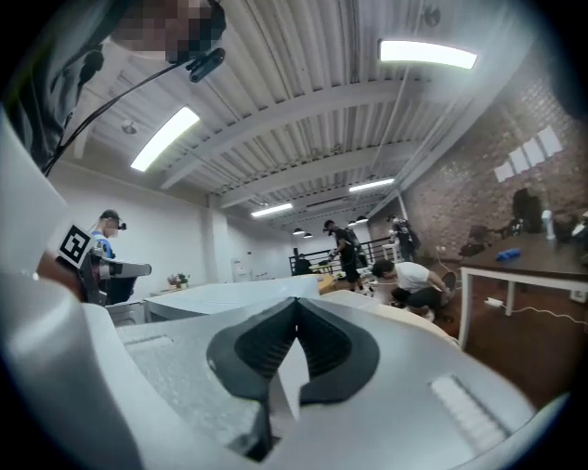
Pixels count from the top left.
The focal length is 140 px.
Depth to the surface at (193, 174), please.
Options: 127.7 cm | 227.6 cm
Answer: 227.6 cm
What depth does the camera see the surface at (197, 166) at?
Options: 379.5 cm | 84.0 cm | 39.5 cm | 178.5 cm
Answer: 178.5 cm
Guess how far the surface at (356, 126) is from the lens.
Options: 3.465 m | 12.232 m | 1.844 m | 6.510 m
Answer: 1.844 m
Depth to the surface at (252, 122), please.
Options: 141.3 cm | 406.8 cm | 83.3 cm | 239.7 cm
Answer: 141.3 cm
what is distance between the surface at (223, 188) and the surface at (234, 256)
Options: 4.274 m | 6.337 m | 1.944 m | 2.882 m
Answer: 1.944 m
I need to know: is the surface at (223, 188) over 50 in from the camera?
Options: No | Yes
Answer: Yes
